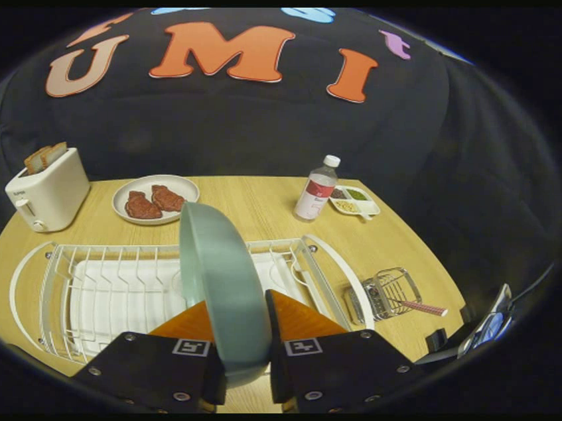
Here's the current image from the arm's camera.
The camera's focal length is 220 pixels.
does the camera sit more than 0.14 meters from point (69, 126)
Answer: yes
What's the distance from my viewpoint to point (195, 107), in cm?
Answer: Roughly 48.5 centimeters.
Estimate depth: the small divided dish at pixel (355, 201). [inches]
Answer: 24.6 inches or so.
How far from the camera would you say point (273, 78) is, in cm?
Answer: Around 48.9 centimeters.
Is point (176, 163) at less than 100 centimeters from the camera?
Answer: yes
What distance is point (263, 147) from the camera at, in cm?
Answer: 63.3 centimeters.
